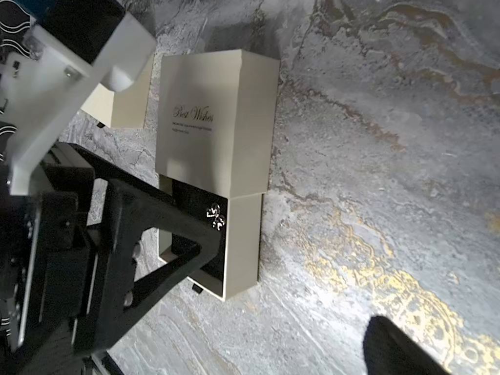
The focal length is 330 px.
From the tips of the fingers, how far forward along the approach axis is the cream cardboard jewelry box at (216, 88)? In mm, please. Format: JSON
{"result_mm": 126}

